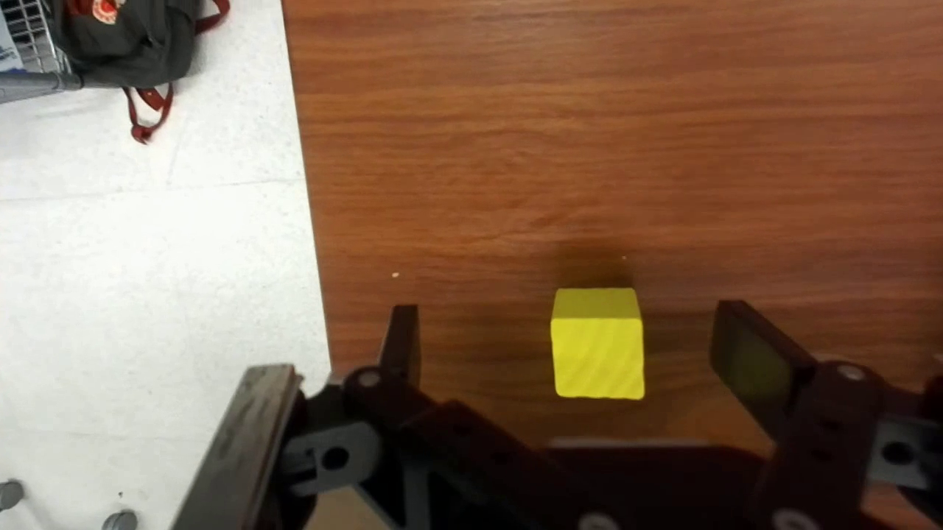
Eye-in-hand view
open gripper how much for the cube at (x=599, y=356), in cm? 3.0 cm
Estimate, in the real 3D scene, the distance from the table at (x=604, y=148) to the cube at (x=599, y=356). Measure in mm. 76 mm
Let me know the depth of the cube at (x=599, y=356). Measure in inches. 7.1 in
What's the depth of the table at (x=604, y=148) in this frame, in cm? 19.9 cm
